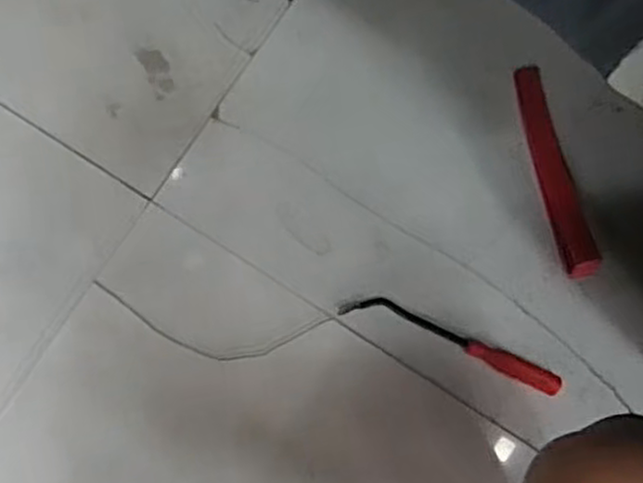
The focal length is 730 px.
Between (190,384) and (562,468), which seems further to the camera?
(190,384)

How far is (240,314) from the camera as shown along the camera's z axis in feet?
2.39

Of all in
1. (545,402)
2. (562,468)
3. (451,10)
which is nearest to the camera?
(562,468)

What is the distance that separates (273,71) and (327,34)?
72mm

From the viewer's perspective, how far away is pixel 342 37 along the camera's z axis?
2.587 feet

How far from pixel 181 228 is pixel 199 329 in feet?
0.34

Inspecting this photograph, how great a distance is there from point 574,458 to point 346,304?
1.248ft

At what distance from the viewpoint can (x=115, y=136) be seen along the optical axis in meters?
0.76

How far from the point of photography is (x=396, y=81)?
78.4cm

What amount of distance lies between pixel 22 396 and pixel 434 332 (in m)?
0.41

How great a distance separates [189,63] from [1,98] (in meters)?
0.20

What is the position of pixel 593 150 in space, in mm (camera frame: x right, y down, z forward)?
(273, -92, 742)

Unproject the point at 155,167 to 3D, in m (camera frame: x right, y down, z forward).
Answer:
(-0.171, -0.076, 0.749)

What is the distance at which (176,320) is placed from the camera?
72.3 cm

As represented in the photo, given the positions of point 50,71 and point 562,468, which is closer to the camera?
point 562,468

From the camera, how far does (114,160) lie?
0.75m

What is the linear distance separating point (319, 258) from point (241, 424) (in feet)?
0.59

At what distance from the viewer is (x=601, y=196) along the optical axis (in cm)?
74.6

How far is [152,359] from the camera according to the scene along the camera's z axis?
71.6 centimetres

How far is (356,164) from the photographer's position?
76.9cm

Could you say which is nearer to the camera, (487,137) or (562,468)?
(562,468)

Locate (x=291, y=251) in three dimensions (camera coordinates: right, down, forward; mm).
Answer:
(-30, 10, 745)

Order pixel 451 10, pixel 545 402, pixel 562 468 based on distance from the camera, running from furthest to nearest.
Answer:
pixel 451 10 > pixel 545 402 > pixel 562 468
